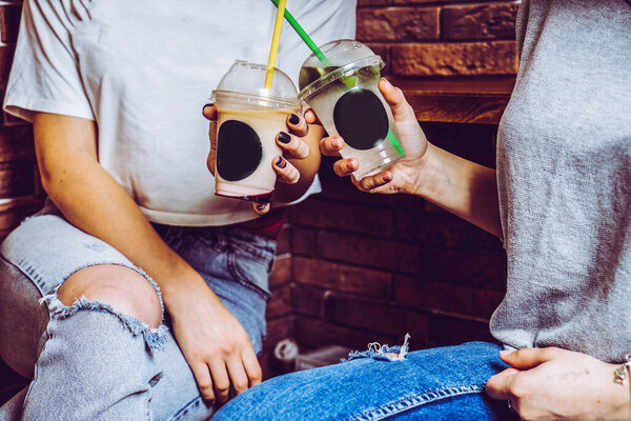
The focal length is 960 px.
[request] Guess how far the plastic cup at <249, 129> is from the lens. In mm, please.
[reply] 1030
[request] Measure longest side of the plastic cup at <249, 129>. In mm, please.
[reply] 145
